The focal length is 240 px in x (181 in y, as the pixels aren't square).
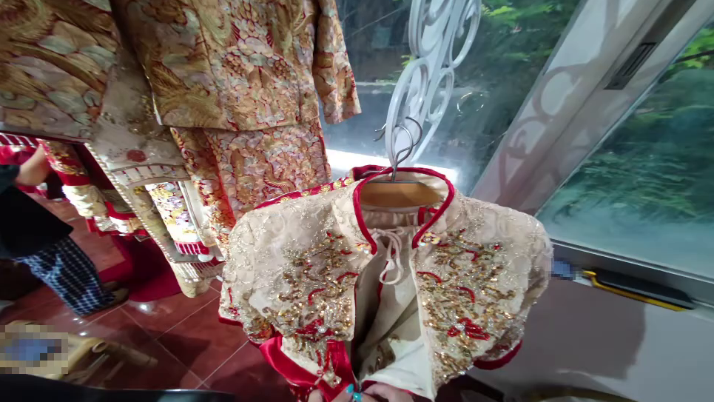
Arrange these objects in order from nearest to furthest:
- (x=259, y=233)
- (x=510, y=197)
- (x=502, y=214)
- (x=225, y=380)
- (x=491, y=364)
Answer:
(x=259, y=233) → (x=502, y=214) → (x=491, y=364) → (x=510, y=197) → (x=225, y=380)

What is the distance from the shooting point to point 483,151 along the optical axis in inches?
24.94

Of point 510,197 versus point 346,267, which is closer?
point 346,267

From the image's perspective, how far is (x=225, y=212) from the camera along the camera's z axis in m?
0.493

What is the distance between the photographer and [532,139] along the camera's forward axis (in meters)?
0.562

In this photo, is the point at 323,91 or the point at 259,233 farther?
the point at 323,91

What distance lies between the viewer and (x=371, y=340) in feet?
1.614

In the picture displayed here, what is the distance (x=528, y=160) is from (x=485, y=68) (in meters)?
1.710

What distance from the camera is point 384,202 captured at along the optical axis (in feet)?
1.031

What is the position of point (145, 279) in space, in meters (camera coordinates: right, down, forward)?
(-1.488, 0.723, 1.456)

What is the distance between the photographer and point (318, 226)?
0.296 metres

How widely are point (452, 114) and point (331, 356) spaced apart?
70.8cm

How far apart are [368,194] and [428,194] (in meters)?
0.076

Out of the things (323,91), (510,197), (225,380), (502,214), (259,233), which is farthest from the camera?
(225,380)

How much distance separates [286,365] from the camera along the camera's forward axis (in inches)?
15.30

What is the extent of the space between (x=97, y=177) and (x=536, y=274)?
0.877 metres

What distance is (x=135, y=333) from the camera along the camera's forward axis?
3.745 ft

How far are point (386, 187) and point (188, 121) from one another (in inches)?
13.04

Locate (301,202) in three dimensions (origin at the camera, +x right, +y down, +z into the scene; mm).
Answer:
(-71, 3, 292)

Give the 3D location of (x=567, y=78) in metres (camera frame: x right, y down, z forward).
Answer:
(0.363, -0.280, 0.484)

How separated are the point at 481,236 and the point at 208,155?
47.8 centimetres

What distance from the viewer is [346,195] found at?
275 millimetres

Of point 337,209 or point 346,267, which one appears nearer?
point 337,209
